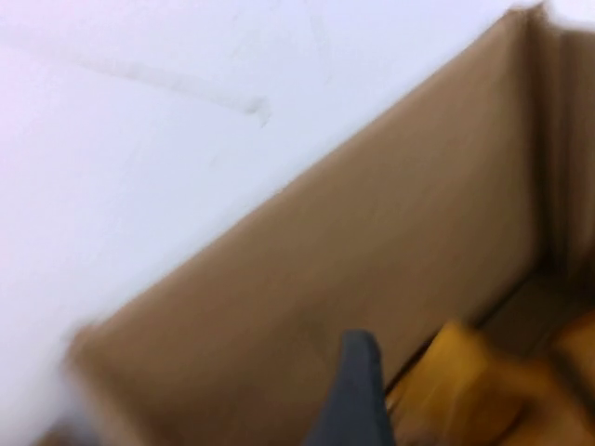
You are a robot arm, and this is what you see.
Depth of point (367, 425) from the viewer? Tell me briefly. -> Measured from the camera, point (367, 425) is 7.6 centimeters away.
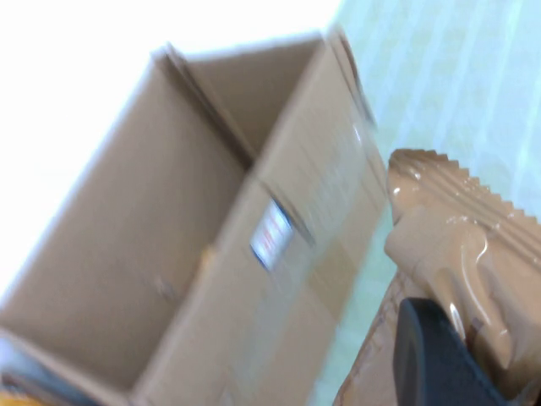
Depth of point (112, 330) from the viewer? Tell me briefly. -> Measured from the camera, point (112, 330) is 46.4 centimeters away.
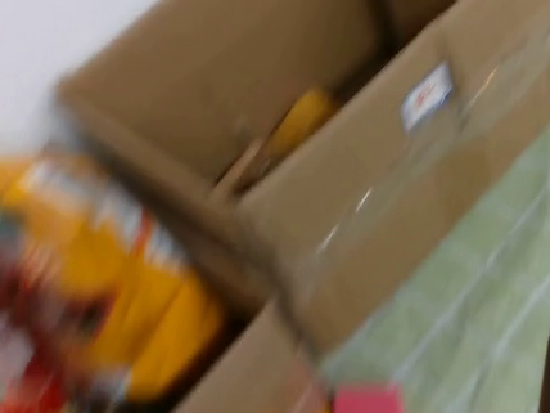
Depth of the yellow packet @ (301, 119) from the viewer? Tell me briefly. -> Measured from the camera, the yellow packet @ (301, 119) is 62.6 centimeters away.
